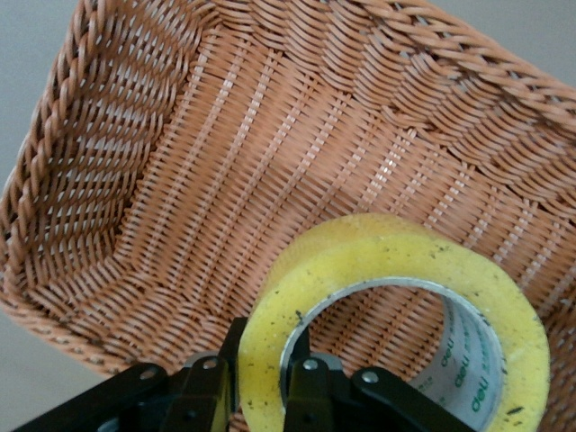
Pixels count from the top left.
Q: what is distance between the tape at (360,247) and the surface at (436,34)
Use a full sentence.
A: The vector from the tape at (360,247) to the surface at (436,34) has a length of 107 millimetres.
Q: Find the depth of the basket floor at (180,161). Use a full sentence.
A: The distance between the lens and the basket floor at (180,161) is 229 millimetres.
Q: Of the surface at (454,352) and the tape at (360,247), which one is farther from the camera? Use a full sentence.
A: Comparing the tape at (360,247) with the surface at (454,352), the object at greater depth is the surface at (454,352).
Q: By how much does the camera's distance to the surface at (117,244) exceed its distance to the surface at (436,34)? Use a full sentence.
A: The surface at (117,244) sits deeper in the scene than the surface at (436,34), by 89 millimetres.
